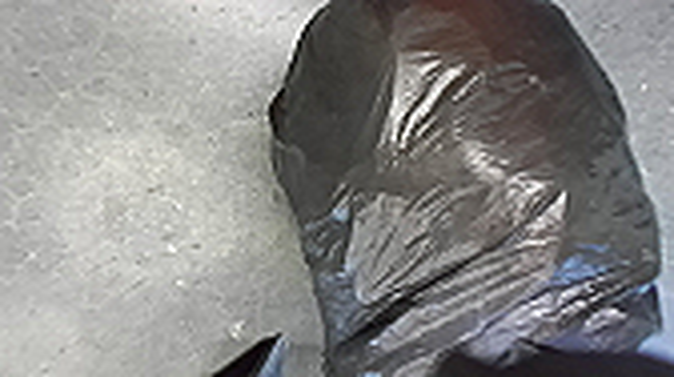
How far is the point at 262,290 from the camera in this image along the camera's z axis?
1.297 feet

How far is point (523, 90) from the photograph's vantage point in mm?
206

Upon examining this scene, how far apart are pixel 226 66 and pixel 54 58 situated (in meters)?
0.15

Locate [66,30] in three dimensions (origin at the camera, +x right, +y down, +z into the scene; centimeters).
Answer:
(-23.8, -14.0, 32.0)

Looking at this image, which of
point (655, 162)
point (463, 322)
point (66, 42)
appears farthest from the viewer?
point (655, 162)

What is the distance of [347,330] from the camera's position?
0.23 m

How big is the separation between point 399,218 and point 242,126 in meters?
0.22

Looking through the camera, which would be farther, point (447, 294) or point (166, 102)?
point (166, 102)

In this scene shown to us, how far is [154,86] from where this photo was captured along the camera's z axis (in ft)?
1.13

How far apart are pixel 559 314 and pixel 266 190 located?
276 millimetres

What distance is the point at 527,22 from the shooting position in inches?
8.99

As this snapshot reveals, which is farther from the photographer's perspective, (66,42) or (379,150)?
(66,42)

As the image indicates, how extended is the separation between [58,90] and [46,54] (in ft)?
0.10

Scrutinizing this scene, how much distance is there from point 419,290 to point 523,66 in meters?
0.14

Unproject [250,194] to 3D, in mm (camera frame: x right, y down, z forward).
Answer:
(-89, 6, 378)

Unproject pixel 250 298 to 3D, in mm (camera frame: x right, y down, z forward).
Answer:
(-93, 119, 393)

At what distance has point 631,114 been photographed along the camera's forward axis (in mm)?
502

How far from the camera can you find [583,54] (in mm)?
246

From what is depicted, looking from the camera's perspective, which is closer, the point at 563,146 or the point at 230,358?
the point at 563,146

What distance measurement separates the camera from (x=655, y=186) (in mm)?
534

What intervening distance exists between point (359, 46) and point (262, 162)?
0.19 m

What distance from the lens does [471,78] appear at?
0.20 meters

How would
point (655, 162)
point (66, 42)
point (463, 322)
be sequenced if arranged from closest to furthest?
point (463, 322), point (66, 42), point (655, 162)
